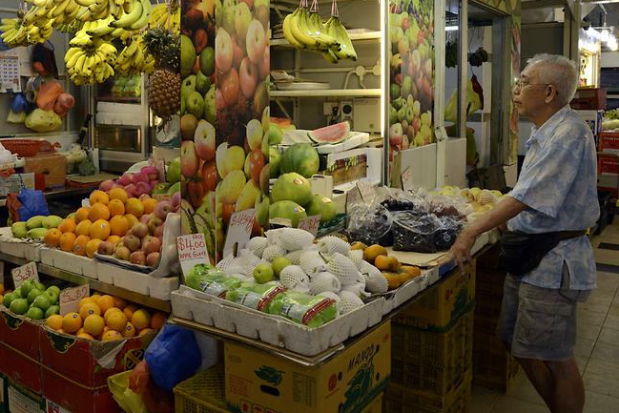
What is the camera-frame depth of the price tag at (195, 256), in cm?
250.2
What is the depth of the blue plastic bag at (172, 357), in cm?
252.7
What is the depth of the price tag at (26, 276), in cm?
329.9
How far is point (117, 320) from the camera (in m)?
2.77
